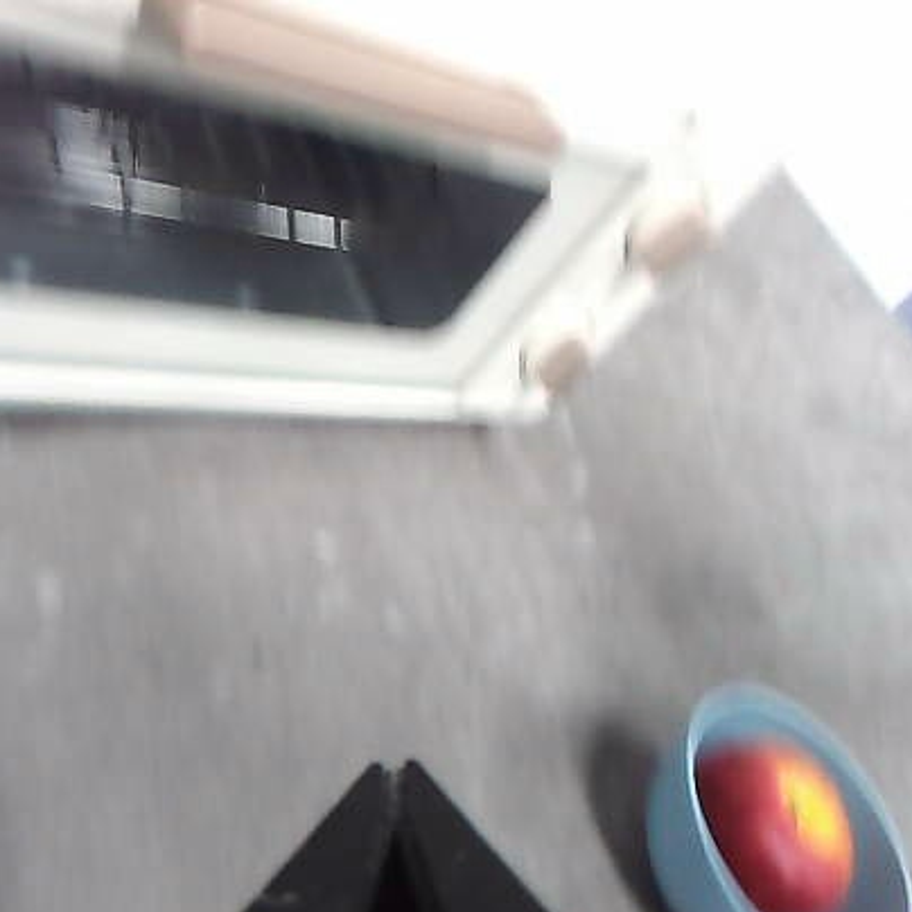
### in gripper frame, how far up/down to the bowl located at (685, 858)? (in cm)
Go 18.7 cm down.

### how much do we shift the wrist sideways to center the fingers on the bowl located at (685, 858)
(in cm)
Just about 11.2 cm right.

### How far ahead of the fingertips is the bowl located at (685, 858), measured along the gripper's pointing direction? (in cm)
Still 23.1 cm.

